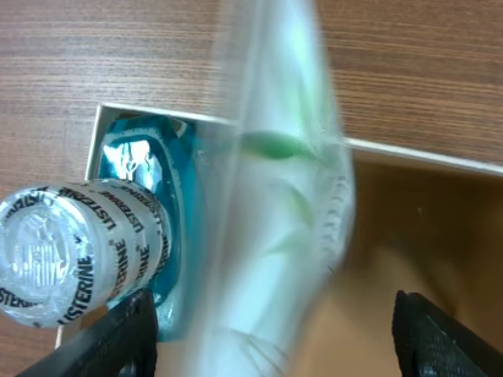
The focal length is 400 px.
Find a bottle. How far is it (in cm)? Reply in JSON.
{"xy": [75, 245], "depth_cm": 8.2}
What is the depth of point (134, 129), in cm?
13.1
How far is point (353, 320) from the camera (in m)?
0.245
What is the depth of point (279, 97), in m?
0.253
